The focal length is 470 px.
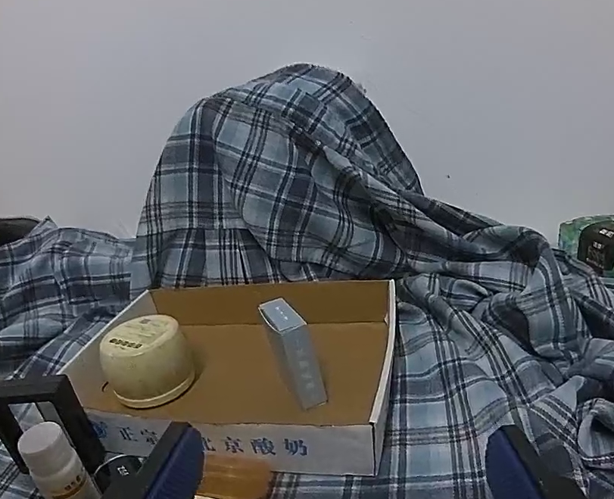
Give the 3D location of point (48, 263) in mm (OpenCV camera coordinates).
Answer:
(-296, 8, 473)

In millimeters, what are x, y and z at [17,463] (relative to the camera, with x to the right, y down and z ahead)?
(-208, 141, 256)

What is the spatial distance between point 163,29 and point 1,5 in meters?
0.321

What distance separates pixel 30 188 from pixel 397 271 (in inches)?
22.72

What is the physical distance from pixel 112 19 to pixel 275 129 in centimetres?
34.2

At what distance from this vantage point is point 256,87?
16.62 inches

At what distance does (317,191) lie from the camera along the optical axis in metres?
0.417

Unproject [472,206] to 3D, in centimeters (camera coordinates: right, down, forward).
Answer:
(20.4, -5.7, 55.4)

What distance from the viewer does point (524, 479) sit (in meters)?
0.080

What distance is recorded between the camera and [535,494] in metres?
0.074

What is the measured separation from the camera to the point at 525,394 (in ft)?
0.906

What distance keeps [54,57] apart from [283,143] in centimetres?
42.7

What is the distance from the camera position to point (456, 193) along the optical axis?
0.552 m

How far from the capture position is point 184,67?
0.553 m

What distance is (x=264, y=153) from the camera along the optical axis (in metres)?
0.422

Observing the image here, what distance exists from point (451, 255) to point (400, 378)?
140mm

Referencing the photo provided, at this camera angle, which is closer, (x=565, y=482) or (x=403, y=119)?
(x=565, y=482)

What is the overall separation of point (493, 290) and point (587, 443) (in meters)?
0.182

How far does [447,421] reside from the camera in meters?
0.271

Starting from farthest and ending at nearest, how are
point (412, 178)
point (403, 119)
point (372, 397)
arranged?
point (403, 119) → point (412, 178) → point (372, 397)

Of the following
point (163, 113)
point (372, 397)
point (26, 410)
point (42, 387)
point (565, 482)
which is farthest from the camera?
point (163, 113)

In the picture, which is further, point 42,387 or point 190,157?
point 190,157
